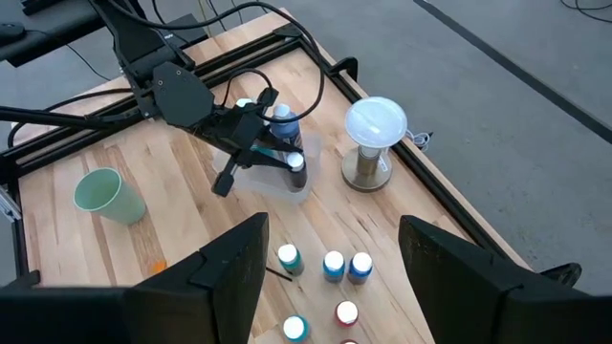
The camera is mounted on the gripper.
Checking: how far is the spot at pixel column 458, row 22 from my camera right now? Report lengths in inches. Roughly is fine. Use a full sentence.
The spot at pixel column 458, row 22 is at a depth of 84 inches.

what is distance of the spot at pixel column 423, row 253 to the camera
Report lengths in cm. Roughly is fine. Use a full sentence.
The spot at pixel column 423, row 253 has a depth from the camera of 9 centimeters.

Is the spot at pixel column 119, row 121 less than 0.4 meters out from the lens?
no

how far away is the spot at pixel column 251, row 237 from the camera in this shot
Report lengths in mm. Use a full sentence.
The spot at pixel column 251, row 237 appears at a camera distance of 84 millimeters.

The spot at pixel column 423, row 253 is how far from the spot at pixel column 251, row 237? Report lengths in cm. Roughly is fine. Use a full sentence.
The distance separating the spot at pixel column 251, row 237 and the spot at pixel column 423, row 253 is roughly 5 centimeters.

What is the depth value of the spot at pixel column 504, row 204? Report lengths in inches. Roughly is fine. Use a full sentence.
The depth of the spot at pixel column 504, row 204 is 57 inches.

